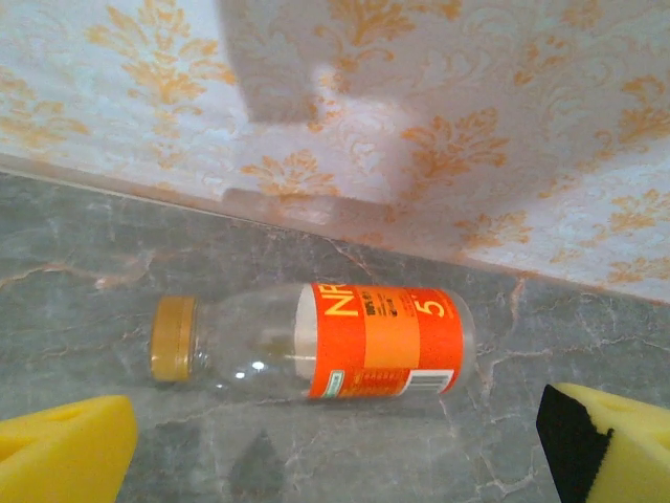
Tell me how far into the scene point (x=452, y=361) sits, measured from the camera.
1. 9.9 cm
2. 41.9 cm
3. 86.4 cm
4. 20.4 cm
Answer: 4
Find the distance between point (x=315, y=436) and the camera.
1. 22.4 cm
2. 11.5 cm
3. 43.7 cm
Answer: 1
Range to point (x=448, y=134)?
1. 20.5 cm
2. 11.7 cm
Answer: 1
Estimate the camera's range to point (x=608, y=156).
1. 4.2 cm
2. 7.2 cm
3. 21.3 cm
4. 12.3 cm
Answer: 3
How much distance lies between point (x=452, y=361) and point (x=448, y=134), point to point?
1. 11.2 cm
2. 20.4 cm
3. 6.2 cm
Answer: 1
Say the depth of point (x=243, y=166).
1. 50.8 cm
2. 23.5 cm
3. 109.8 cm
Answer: 2
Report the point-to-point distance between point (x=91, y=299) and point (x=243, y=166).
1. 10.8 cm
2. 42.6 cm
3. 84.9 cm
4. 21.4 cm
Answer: 1
